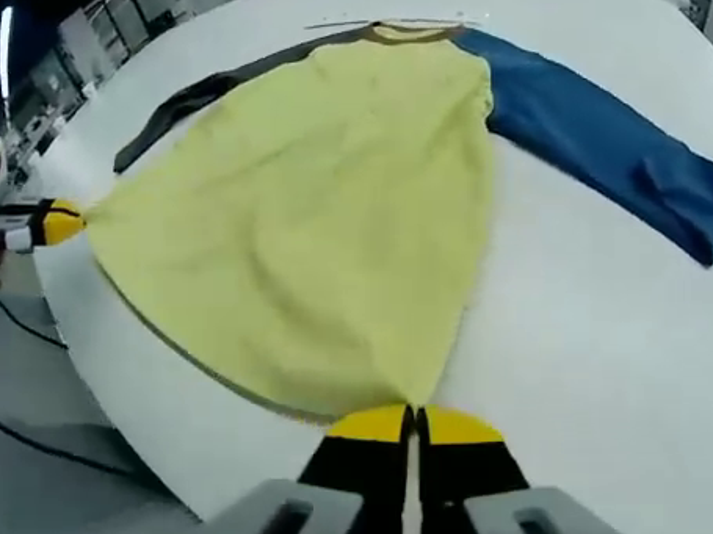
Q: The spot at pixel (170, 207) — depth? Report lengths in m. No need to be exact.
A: 0.26
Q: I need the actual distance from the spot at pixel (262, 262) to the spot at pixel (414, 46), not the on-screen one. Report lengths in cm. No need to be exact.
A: 29
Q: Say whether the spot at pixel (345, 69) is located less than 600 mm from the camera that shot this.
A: yes
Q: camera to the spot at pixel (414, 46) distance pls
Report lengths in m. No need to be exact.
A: 0.31
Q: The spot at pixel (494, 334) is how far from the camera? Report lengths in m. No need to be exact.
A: 0.15
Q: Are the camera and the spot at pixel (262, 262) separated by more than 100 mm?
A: yes
